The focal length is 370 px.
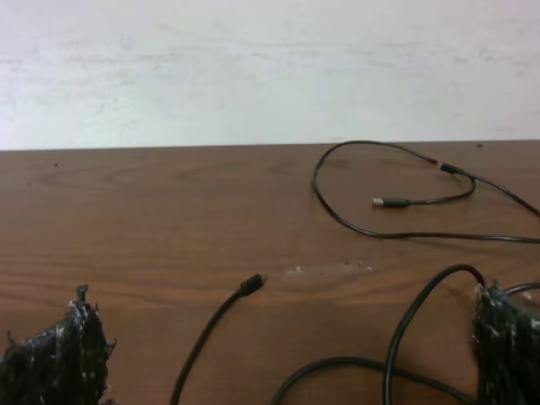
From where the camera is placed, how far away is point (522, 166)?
52.4 cm

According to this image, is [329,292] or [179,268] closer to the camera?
[329,292]

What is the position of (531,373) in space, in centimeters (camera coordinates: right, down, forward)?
(4.8, 3.2, 6.7)

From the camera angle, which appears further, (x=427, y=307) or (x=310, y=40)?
(x=310, y=40)

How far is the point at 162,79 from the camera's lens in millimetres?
564

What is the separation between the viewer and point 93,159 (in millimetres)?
581

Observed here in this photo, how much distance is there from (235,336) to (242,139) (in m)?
0.382

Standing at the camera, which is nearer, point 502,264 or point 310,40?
point 502,264

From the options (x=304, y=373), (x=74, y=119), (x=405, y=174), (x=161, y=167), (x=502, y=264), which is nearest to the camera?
(x=304, y=373)

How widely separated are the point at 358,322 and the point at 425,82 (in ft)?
1.367

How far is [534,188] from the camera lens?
47.0cm

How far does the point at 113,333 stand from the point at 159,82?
393 mm

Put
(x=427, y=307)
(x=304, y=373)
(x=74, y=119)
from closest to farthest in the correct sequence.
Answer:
(x=304, y=373) → (x=427, y=307) → (x=74, y=119)

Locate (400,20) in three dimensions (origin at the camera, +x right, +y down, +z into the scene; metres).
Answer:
(0.183, -0.256, 0.515)

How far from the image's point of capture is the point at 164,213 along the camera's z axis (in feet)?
1.458

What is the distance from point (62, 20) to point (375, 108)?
47.1 cm

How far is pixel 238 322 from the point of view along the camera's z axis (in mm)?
304

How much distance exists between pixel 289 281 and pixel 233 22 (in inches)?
14.82

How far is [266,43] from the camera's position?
535 mm

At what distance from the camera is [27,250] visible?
39.1 cm

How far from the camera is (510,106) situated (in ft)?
1.894

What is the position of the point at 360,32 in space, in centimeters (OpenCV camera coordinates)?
(13.0, -24.1, 52.5)

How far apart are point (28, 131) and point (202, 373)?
1.767ft
